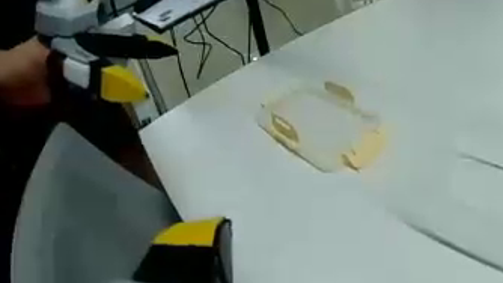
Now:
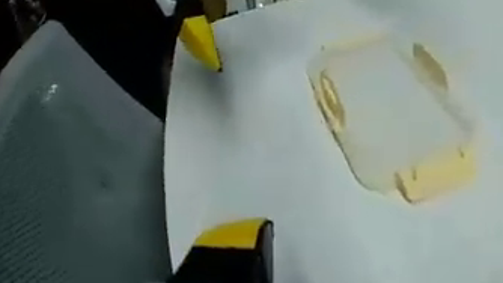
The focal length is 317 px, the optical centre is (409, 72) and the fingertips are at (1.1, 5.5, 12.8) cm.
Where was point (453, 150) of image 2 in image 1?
[370, 132]
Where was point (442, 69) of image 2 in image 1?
[348, 90]
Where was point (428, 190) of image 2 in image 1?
[365, 159]
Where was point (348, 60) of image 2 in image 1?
[284, 106]
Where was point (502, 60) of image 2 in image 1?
[389, 74]
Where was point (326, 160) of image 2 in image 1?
[294, 166]
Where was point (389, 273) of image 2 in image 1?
[352, 213]
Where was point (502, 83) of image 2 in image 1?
[392, 87]
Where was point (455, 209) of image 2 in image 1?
[385, 163]
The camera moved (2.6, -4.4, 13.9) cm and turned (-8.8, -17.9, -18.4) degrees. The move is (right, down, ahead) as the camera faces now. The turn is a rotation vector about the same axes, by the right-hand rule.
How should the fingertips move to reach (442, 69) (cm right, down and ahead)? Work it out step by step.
In image 1: (348, 90)
Lens distortion: small
Corrected for the turn = (348, 90) rotated by (8.8, 17.9, 18.4) degrees = (452, 37)
Shift in y = 37 - 69 = -32 px
Pixels from centre = 37 - 72 = -35 px
Depth = (focal length × move down - pixels from centre × move ahead) / shift = (317 × (-4.4) - (-35) × 13.9) / (-32) = (-1394.8 - (-486.5)) / (-32) = -908.3 / (-32) = 28.4 cm
Right of the camera = (x - centre x) × depth / focal length = (442 - 409) × 28.4 / 317 = 3.0 cm
Down from the camera = (y - centre y) × depth / focal length = (69 - 72) × 28.4 / 317 = -0.3 cm
From the fingertips = (right, down, depth) - fingertips = (3.0, -0.3, 28.4) - (1.1, 5.5, 12.8) = (1.9, -5.8, 15.6) cm
Is that point where the fingertips would close? no
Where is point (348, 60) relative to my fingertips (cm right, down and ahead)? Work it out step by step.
In image 1: (284, 106)
Lens distortion: too large to triangulate
Depth by eye ≈ 34.1 cm
Right of the camera = (x - centre x) × depth / focal length = (348 - 409) × 34.1 / 317 = -6.6 cm
Down from the camera = (y - centre y) × depth / focal length = (60 - 72) × 34.1 / 317 = -1.3 cm
From the fingertips = (right, down, depth) - fingertips = (-6.6, -1.3, 34.1) - (1.1, 5.5, 12.8) = (-7.7, -6.8, 21.3) cm
Is that point where the fingertips would close? no
